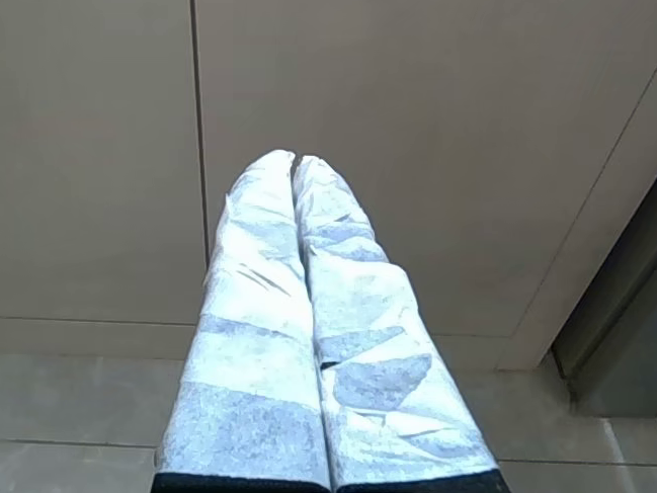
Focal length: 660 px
Say whether the surface at column 93, row 333 sits closer to the lens than the surface at column 484, row 162 does. (Y/N)

N.

Which has the larger depth value, the surface at column 45, row 182 or the surface at column 480, row 291? Reply in plain English.

Of the surface at column 45, row 182 and the surface at column 480, row 291, the one sitting further away is the surface at column 480, row 291.

Looking at this photo, is the surface at column 526, row 109 farther from the camera than the surface at column 101, row 58? (Y/N)

Y.

